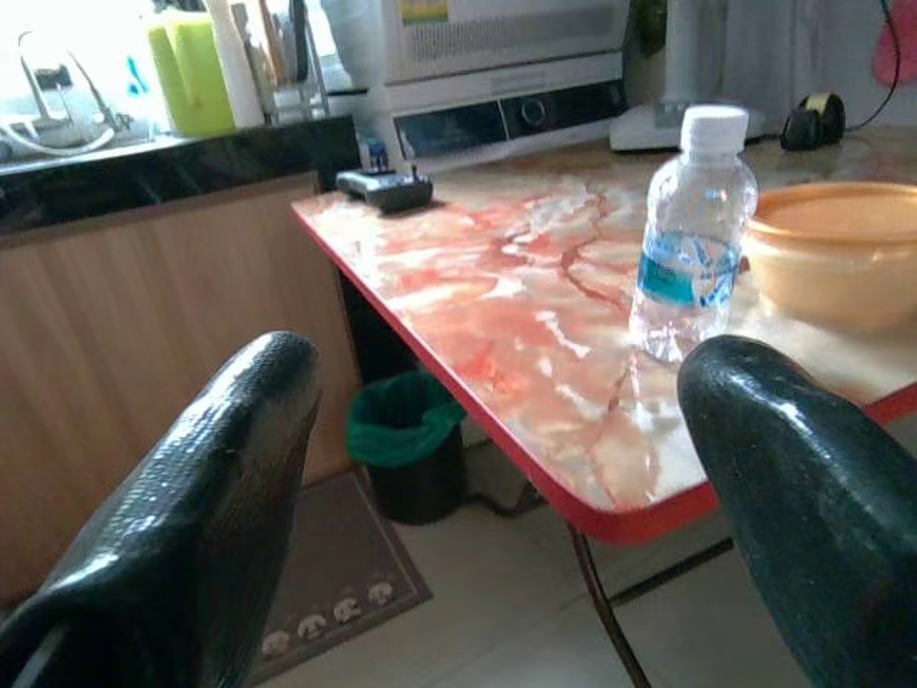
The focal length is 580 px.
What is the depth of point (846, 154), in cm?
74.3
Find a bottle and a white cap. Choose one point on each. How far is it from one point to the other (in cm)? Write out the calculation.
Bottle: pixel (702, 199), depth ≈ 28.2 cm
White cap: pixel (711, 128), depth ≈ 27.2 cm
Offset across the image ≈ 3.1 cm
Depth offset = 28.2 − 27.2 = 1.0 cm
Total distance = √(offset across the image² + depth offset²) = √(3.1² + 1.0²) = 3.3 cm
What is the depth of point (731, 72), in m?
1.091
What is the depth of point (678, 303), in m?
0.305
